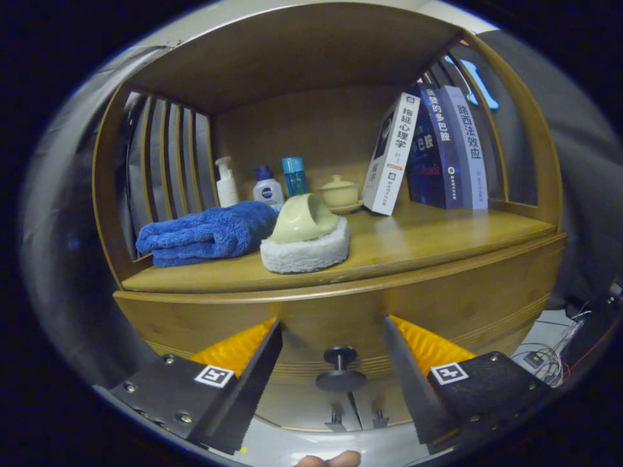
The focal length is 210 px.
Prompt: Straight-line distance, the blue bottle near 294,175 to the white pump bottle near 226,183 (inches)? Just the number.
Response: 6.3

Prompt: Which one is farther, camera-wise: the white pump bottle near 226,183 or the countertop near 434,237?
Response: white pump bottle

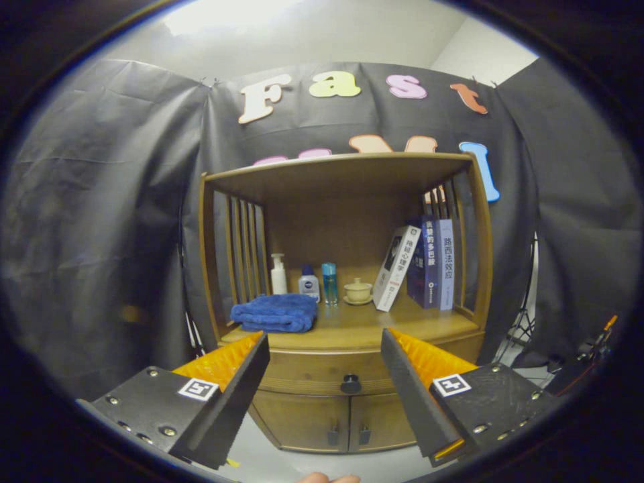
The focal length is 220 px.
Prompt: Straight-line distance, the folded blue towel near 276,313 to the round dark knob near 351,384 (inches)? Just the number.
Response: 9.0

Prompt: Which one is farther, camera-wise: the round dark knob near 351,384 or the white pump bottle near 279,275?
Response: white pump bottle

